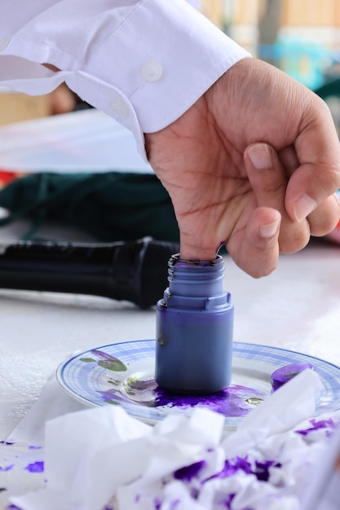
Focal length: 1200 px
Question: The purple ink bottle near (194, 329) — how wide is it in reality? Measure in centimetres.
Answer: 4.0

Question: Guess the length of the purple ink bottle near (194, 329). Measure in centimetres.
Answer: 7.0

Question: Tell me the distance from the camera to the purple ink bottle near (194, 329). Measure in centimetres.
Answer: 63.2

